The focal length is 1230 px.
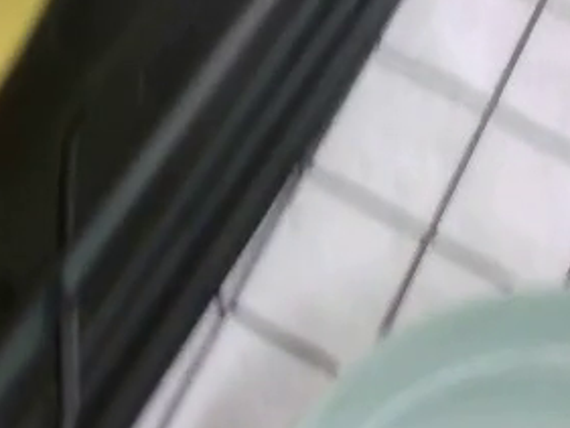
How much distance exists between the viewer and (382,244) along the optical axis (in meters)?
0.330

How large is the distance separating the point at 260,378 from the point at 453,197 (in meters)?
0.079

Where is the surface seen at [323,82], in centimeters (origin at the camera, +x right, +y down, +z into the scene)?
(1.1, -3.7, 33.9)

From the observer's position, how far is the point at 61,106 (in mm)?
323

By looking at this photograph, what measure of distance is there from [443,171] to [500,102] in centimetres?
3.2

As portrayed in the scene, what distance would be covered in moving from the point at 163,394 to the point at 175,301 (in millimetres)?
23

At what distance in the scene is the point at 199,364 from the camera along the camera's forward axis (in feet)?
1.002

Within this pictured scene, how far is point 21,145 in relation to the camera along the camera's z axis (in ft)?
1.035

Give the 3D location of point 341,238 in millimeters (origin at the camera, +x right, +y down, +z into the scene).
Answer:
(15, 6, 328)

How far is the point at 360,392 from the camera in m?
0.303

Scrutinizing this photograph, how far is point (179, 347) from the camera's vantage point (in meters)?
0.304

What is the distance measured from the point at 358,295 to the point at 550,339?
49 mm

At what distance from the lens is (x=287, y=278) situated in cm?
32.0

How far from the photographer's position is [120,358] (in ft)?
0.971

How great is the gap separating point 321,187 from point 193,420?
0.245 ft

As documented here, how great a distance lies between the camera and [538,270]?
340 mm

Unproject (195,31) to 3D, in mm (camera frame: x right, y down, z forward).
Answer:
(-25, -52, 343)

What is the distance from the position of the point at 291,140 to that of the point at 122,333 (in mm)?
72
